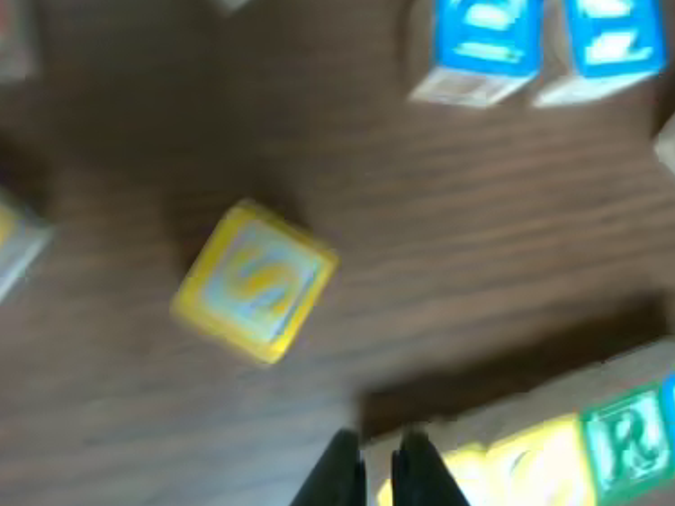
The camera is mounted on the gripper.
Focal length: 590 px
Estimate how far from the lens the spot at pixel (481, 305) is. Answer in mm. Return JSON.
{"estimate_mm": 190}

Estimate the distance that separates the spot at pixel (200, 337) and the worktop at (389, 294). Answer in mm. Return JSON.
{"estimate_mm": 59}

Find the depth of the spot at pixel (549, 505). Answer in mm. Return JSON.
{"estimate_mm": 161}

Can you estimate how far the spot at pixel (301, 389) is from the spot at pixel (549, 505)? Answer in mm. Return JSON.
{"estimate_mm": 79}

dist the spot at pixel (481, 305) to the spot at pixel (112, 469)? Answer in mm. Return JSON.
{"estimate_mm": 122}

